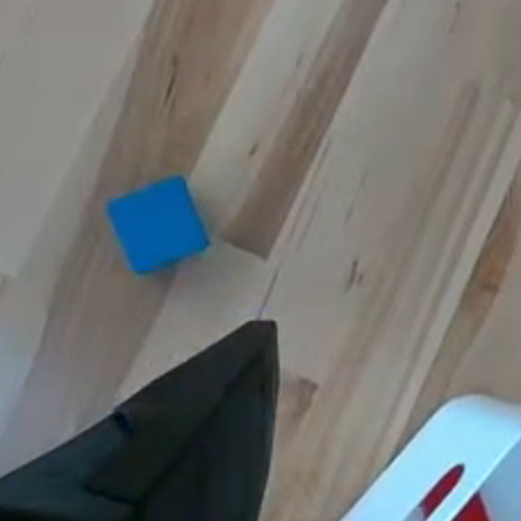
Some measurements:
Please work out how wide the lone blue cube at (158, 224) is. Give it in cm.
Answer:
3.4cm.
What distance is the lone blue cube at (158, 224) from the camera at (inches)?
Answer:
11.3in.
